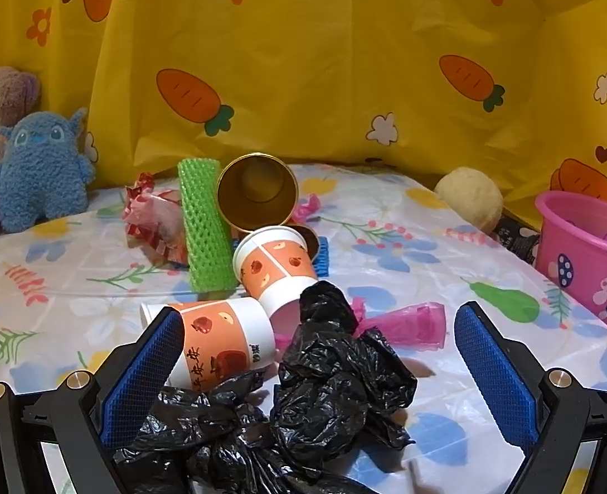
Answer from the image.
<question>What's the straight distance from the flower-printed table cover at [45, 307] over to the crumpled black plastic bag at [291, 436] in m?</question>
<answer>0.291 meters</answer>
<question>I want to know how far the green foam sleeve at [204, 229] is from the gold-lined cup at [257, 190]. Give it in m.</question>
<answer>0.066 meters</answer>
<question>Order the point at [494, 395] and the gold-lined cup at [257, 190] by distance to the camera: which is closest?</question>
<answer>the point at [494, 395]</answer>
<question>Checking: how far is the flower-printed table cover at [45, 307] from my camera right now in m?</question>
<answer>0.272 meters</answer>
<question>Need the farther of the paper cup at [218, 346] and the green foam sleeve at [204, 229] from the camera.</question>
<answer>the green foam sleeve</answer>
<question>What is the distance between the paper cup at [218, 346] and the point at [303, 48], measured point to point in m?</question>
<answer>0.465 meters</answer>
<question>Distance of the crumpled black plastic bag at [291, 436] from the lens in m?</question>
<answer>0.139 meters</answer>
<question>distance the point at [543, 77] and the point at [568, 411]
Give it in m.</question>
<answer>0.772 meters</answer>
